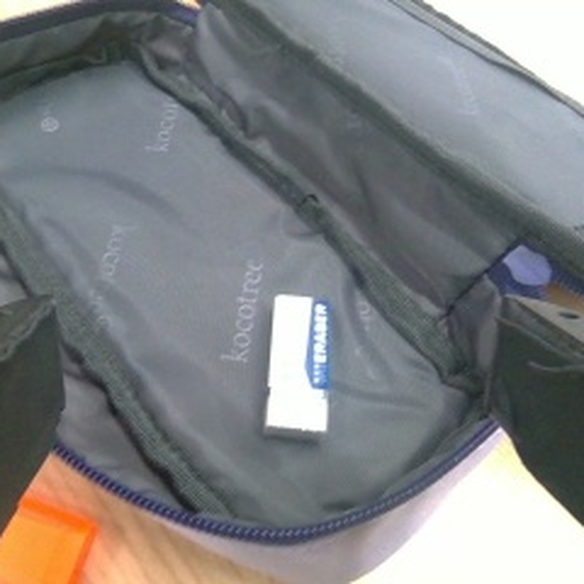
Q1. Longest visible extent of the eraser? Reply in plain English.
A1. It's 42 mm long.

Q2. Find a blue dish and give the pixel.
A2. I can't answer that: there isn't a blue dish in the photo.

